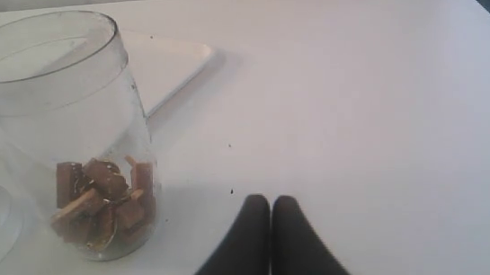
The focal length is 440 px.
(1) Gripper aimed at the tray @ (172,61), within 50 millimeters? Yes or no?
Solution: No
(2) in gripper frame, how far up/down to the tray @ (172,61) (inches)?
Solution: 1.7 inches down
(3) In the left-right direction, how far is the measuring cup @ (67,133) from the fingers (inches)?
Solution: 4.0 inches left
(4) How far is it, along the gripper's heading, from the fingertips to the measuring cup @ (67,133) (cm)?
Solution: 11.6 centimeters
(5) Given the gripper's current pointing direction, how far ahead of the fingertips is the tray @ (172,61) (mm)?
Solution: 426 millimeters
